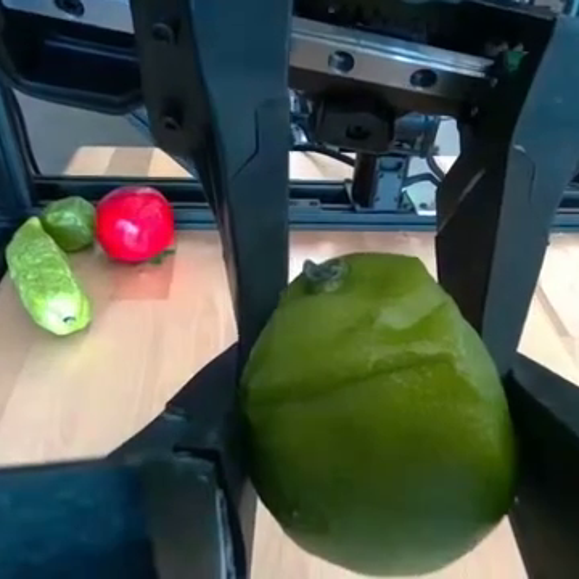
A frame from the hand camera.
Treated as a south-up map, would the red tomato at pixel column 132, row 209 lie to the north of the lime at pixel column 377, row 401? -> no
When shrinking the frame from the right edge only, which survives the crop longest, the lime at pixel column 377, row 401 or the red tomato at pixel column 132, row 209? -> the red tomato
If this photo were printed on clear film and viewed from the front, would the lime at pixel column 377, row 401 be on the right or left of the red tomato at pixel column 132, row 209? -> right
